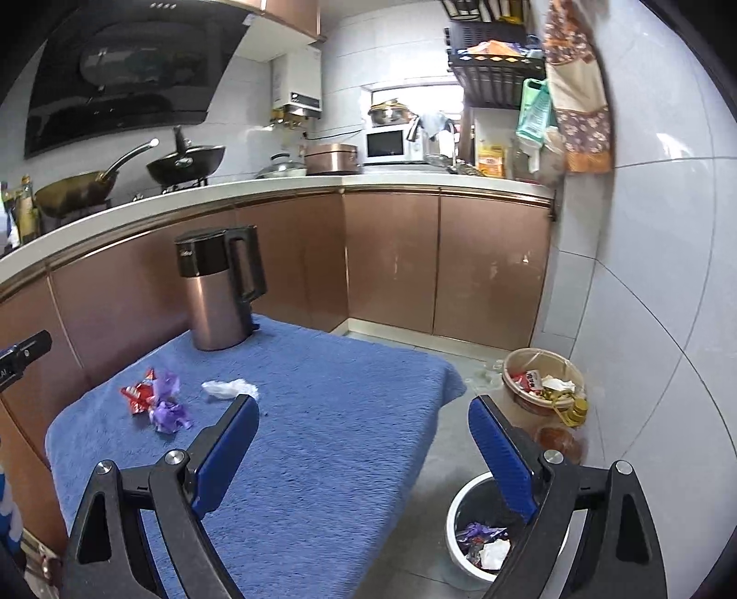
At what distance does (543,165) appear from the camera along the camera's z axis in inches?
24.28

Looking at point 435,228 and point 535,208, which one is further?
point 435,228

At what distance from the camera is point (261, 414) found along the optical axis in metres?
0.375

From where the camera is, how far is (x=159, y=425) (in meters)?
0.301

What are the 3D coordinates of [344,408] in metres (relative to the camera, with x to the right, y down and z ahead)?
(-0.027, 0.124, 0.386)

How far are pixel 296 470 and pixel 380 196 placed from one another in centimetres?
109.4

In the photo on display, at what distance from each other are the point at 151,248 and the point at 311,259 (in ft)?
2.161

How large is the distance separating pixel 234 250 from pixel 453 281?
88.5cm

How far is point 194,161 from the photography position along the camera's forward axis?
2.347 feet

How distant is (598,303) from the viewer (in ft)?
2.082

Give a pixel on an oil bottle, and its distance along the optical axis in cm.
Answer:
[574,410], 48.0 cm

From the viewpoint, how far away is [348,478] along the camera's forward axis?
0.280 metres

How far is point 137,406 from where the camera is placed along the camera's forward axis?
34.1cm

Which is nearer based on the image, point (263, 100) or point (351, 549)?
point (351, 549)

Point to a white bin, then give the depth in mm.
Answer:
(454, 521), 381 mm

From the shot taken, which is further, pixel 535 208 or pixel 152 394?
pixel 535 208

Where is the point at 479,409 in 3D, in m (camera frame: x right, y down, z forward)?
(0.045, 0.035, 0.100)

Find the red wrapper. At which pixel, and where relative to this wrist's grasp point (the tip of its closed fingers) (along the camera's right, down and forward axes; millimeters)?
[138,394], offset (-344, 75, 191)

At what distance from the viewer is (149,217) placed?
1.614 feet

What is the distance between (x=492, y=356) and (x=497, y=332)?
12.1cm
